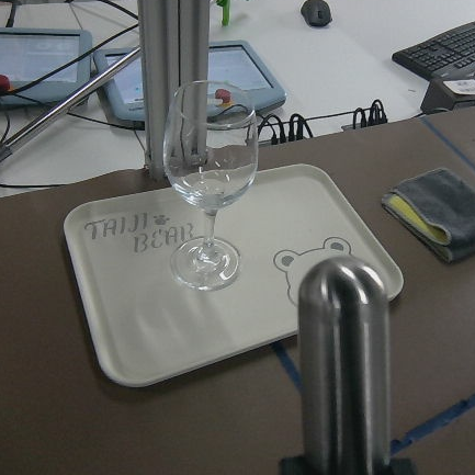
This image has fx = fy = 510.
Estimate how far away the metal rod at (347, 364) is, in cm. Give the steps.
Actual size ≈ 2.1 cm
Endpoints: (300, 366), (387, 364)
Apparent size = √((387 - 300)² + (366 - 364)²) = 87 px
Depth = focal length · actual size / apparent size = 510 · 2.1 / 87 = 12.3 cm
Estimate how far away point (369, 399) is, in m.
0.122
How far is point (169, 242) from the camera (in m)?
0.520
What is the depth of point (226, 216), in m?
0.562
